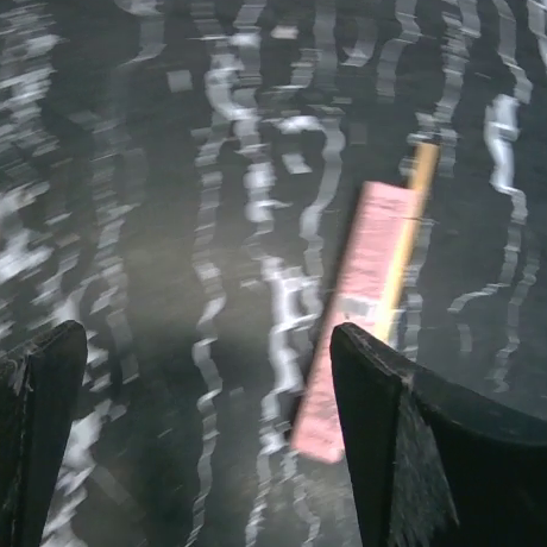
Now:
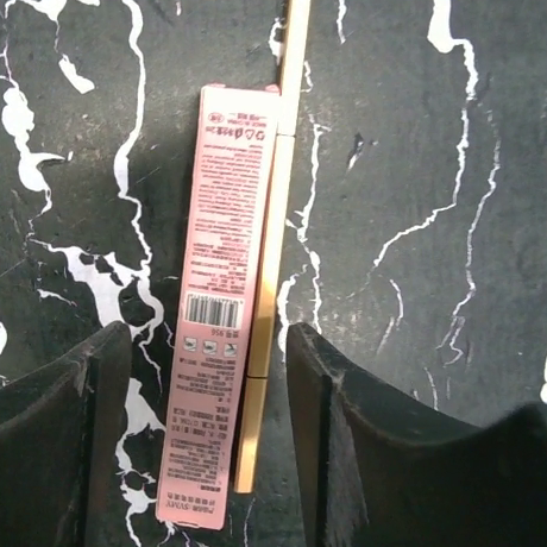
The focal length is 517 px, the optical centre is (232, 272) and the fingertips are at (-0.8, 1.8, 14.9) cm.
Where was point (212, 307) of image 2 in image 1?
[357, 305]
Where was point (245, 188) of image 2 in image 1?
[386, 239]
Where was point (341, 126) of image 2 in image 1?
[443, 223]
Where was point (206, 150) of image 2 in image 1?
[363, 215]
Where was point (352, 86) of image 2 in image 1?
[451, 201]
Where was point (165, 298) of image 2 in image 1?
[323, 301]
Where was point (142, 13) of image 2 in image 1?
[344, 139]
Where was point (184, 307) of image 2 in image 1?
[338, 304]
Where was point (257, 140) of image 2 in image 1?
[396, 214]
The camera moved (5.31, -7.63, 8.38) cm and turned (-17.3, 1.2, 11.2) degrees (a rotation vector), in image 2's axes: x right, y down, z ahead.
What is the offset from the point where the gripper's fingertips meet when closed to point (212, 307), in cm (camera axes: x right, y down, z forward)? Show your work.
Same point in image 1: (357, 305)
Lens distortion: small
Corrected for the turn = (357, 305) rotated by (17.3, -1.2, -11.2) degrees = (338, 123)
Parallax in y = 123 - 307 = -184 px
Pixels from centre = 123 - 272 = -149 px
Depth = (focal length * move down - pixels from centre * move ahead) / parallax = (517 * (-7.63) - (-149) * 8.38) / (-184) = (-3944.71 - (-1248.62)) / (-184) = -2696.09 / (-184) = 14.7 cm
Right of the camera = (x - centre x) * depth / focal length = (212 - 232) * 14.7 / 517 = -0.6 cm
Down from the camera = (y - centre y) * depth / focal length = (307 - 272) * 14.7 / 517 = 1.0 cm
Offset = (right, down, depth) - fingertips = (-0.6, 1.0, 14.7) - (-0.8, 1.8, 14.9) = (0.2, -0.8, -0.2) cm
Would closing now pinch that exact spot? yes
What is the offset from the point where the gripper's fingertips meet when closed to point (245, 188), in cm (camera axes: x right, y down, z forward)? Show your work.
Same point in image 1: (386, 239)
Lens distortion: small
Corrected for the turn = (386, 239) rotated by (17.3, -1.2, -11.2) degrees = (360, 44)
Parallax in y = 44 - 188 = -144 px
Pixels from centre = 44 - 272 = -228 px
Depth = (focal length * move down - pixels from centre * move ahead) / parallax = (517 * (-7.63) - (-228) * 8.38) / (-144) = (-3944.71 - (-1910.64)) / (-144) = -2034.07 / (-144) = 14.1 cm
Right of the camera = (x - centre x) * depth / focal length = (245 - 232) * 14.1 / 517 = 0.4 cm
Down from the camera = (y - centre y) * depth / focal length = (188 - 272) * 14.1 / 517 = -2.3 cm
Offset = (right, down, depth) - fingertips = (0.4, -2.3, 14.1) - (-0.8, 1.8, 14.9) = (1.2, -4.1, -0.8) cm
Would closing now pinch that exact spot? no
